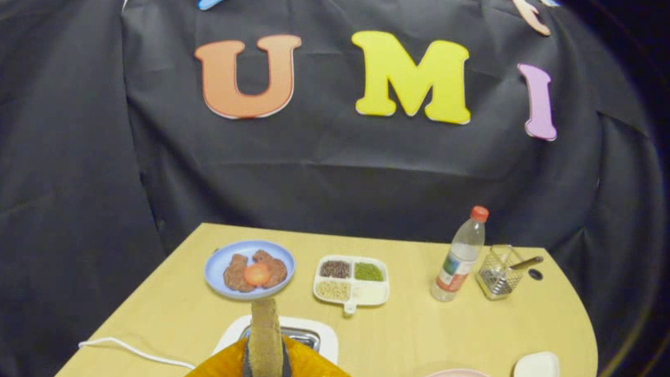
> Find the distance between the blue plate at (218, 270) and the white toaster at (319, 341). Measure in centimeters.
Somewhere around 39.5 cm.
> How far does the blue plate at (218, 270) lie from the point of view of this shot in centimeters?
It's 52.0 cm away.
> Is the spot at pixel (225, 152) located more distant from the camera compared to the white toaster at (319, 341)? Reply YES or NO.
YES.
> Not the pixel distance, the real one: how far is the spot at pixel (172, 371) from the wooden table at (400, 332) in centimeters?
Around 40.0 cm.
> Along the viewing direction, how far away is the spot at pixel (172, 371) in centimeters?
Somewhere near 25.2 cm.
